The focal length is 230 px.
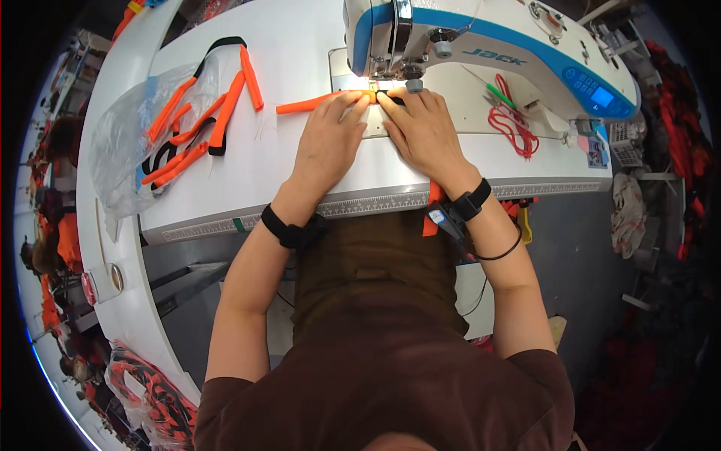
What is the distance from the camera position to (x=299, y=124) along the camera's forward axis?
0.331 meters

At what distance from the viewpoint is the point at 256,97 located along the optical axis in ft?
1.003

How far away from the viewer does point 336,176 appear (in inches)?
12.32

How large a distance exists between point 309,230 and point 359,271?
21.2cm

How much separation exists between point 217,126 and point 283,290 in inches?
19.68

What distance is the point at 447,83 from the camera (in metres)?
0.324

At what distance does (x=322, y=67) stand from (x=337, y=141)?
165 mm

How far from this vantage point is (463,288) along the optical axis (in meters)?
0.670

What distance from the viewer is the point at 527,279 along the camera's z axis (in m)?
0.292

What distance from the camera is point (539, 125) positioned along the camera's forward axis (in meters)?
0.335

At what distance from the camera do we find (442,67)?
31.8 centimetres

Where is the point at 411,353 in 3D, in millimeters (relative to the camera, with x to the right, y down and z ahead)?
(47, 141, 238)

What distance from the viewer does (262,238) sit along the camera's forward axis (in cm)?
29.2

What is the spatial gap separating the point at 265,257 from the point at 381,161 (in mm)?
219

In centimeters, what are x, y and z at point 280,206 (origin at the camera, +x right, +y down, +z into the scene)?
(-12.1, -3.1, 29.6)

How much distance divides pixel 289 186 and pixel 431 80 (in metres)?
0.290

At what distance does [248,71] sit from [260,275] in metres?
0.349

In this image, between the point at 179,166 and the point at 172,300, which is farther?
the point at 172,300

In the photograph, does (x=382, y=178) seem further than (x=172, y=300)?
No

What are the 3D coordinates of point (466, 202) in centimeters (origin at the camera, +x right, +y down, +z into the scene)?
(13.5, -4.0, 30.6)
